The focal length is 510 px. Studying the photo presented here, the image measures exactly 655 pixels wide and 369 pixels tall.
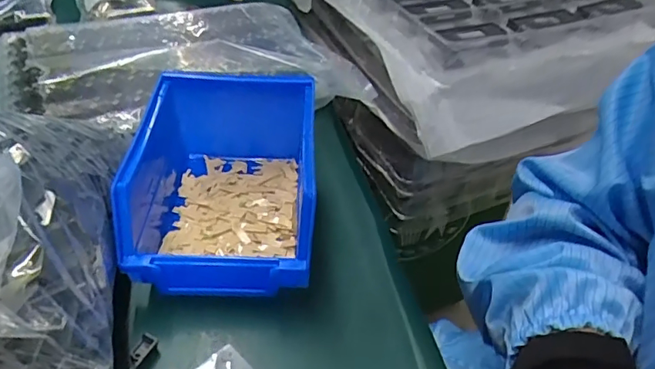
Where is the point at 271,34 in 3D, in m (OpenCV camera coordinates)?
(-0.056, -0.151, 0.517)

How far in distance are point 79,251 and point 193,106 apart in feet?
0.536

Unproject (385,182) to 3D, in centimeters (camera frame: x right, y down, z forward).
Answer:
(6.4, -0.2, 56.6)

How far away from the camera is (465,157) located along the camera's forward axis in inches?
18.69

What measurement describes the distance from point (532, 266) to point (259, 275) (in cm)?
15.3

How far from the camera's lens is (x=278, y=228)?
1.123ft

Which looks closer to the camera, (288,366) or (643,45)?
(288,366)

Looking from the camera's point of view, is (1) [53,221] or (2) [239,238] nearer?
(1) [53,221]

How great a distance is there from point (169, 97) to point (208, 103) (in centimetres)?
2.7

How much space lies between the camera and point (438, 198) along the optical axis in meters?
0.572

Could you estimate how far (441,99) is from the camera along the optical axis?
454 millimetres

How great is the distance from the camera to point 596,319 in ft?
0.868

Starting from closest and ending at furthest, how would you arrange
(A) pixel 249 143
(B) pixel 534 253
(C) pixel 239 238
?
(B) pixel 534 253 → (C) pixel 239 238 → (A) pixel 249 143

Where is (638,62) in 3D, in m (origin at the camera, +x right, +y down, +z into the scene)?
(0.181, -0.071, 0.299)

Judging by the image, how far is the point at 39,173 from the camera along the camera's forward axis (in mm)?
244

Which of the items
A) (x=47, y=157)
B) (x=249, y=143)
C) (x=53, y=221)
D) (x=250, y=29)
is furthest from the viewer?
(x=250, y=29)

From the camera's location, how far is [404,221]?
0.584 metres

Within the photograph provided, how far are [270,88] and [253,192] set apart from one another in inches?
2.91

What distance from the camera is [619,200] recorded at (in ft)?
0.935

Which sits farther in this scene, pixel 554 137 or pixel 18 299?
pixel 554 137

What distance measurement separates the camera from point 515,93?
0.468 metres

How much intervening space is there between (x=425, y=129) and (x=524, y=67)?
4.74 inches

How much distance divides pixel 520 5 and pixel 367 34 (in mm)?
171
